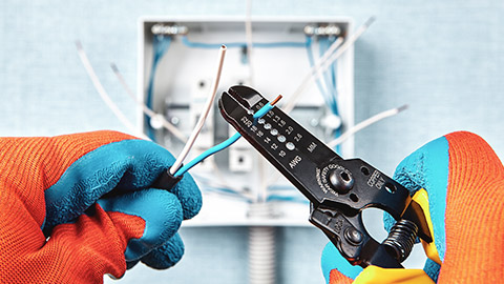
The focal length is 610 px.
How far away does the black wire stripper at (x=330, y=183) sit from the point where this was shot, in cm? Roughly 25.3 centimetres.
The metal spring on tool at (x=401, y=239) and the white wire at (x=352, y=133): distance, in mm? It comes to 228 millimetres.
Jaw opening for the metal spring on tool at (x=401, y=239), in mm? 11 millimetres
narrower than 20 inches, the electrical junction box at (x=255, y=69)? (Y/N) Y.
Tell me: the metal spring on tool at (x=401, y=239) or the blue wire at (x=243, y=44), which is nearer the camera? The metal spring on tool is nearer the lens.
